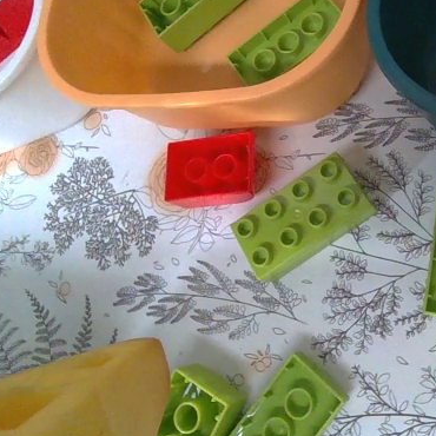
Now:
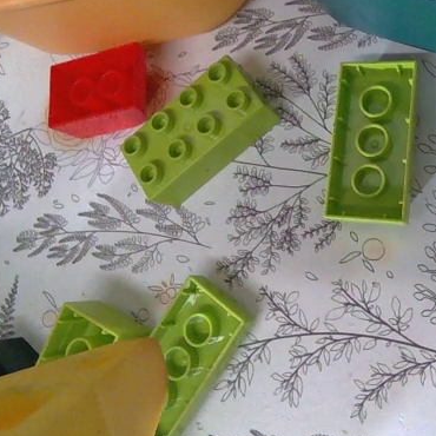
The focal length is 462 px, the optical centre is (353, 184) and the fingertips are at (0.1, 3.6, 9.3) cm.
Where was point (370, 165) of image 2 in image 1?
out of view
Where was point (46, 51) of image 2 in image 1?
[154, 122]
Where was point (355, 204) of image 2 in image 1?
out of view
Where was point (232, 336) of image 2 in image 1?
[332, 413]
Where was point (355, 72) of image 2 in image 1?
out of view
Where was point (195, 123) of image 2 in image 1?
[305, 214]
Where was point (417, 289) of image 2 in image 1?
out of view
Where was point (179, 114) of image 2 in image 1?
[290, 203]
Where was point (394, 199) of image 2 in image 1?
out of view
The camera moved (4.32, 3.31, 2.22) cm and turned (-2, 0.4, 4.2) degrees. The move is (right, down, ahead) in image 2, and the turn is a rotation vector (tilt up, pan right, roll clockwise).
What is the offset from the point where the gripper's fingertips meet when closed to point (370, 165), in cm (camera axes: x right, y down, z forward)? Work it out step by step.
Same point in image 1: out of view, so can't triangulate
Depth by eye ~ 17.7 cm
Right of the camera = (x - centre x) * depth / focal length = (370 - 353) * 17.7 / 462 = 0.7 cm
Down from the camera = (y - centre y) * depth / focal length = (165 - 184) * 17.7 / 462 = -0.7 cm
From the fingertips = (right, down, depth) - fingertips = (0.7, -0.7, 17.7) - (0.1, 3.6, 9.3) = (0.6, -4.3, 8.4) cm
If I closed now, would that point be between the fingertips? no
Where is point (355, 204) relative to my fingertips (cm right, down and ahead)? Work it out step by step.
Same point in image 1: out of view, so can't triangulate
Depth by eye ~ 17.8 cm
Right of the camera = (x - centre x) * depth / focal length = (355 - 353) * 17.8 / 462 = 0.1 cm
Down from the camera = (y - centre y) * depth / focal length = (204 - 184) * 17.8 / 462 = 0.8 cm
From the fingertips = (right, down, depth) - fingertips = (0.1, 0.8, 17.8) - (0.1, 3.6, 9.3) = (0.0, -2.8, 8.5) cm
If I closed now, would that point be between the fingertips? no
